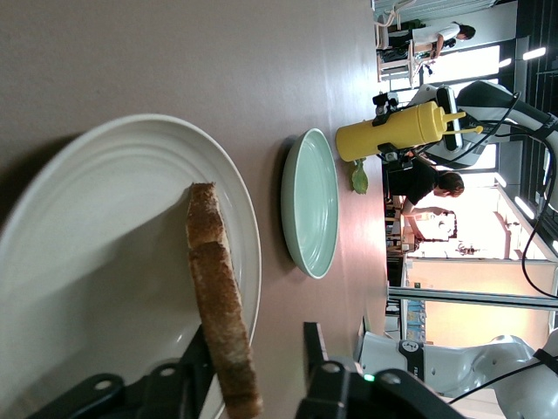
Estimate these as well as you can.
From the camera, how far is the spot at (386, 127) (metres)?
0.597 metres.

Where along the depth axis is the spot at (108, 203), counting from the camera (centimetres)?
17.8 centimetres.

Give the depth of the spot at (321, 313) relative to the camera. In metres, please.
0.561 metres.

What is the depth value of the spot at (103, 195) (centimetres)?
17.4 centimetres.

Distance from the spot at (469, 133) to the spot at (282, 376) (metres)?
0.543 metres.

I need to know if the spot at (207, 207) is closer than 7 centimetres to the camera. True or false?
False.

